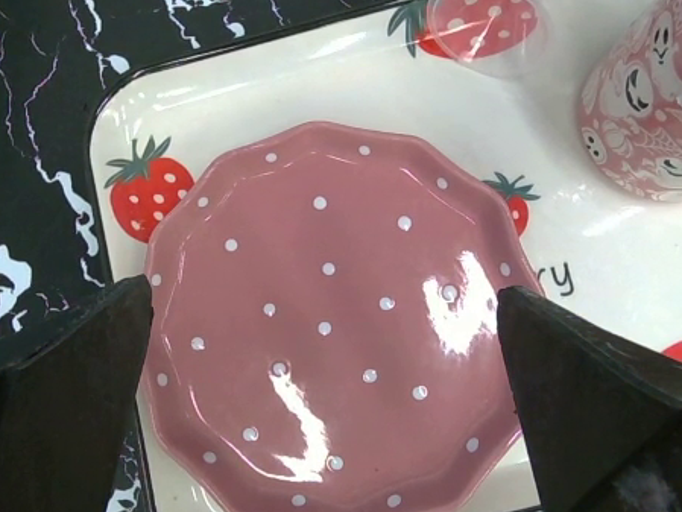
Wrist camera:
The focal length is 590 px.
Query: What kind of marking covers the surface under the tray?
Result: White marble-like veins on black.
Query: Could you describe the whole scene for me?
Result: A pink plate with white polka dots and a wavy rim sits on a white tray decorated with strawberries, between two dark gripper fingers. A pink item with white ghost drawings stands at the upper right, and a clear, see-through item is near the top edge. The surface underneath is black with white, marble-like veins.
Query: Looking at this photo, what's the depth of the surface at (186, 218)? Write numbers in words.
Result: thirty centimetres
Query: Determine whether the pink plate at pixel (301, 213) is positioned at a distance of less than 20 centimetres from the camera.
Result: nope
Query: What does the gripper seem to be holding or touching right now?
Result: The edges of a pink plate, it seems.
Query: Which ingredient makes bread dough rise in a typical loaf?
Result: Yeast.
